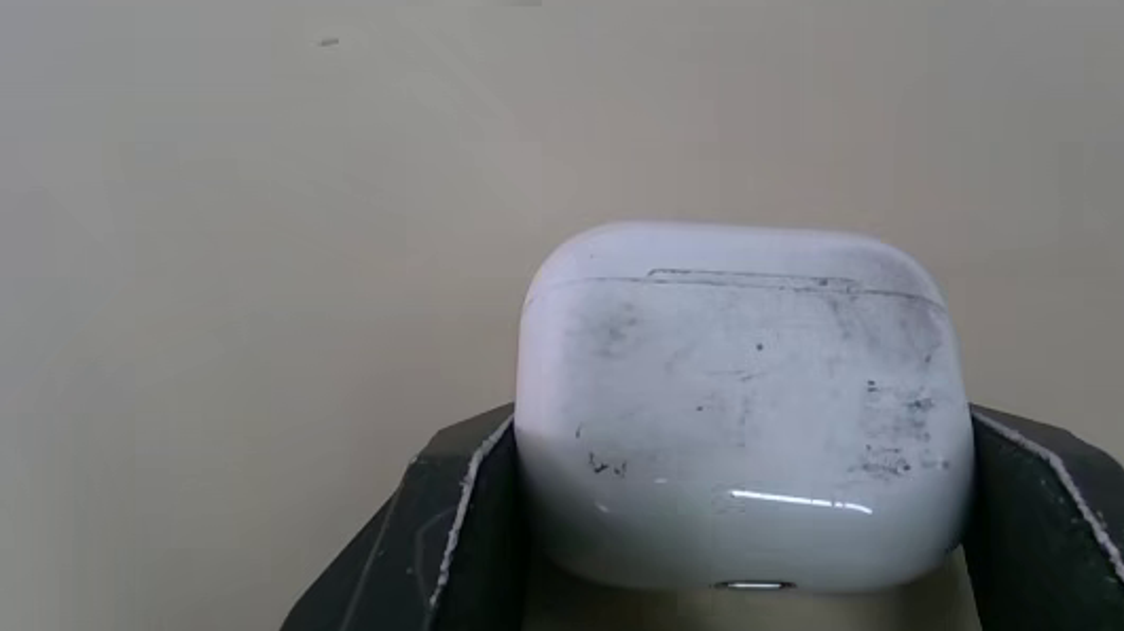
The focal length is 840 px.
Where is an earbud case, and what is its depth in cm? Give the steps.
Location: (744, 411)
Opposite edges: (517, 404), (968, 410)
Apparent span = sqrt((968 - 517)**2 + (410 - 404)**2) = 451 px
Physical span ~ 4.7 cm
Depth = focal length * physical span / apparent span = 840 * 4.7 / 451 = 8.8 cm
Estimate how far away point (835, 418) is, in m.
0.084
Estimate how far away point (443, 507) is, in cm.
6.9
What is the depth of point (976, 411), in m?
0.091
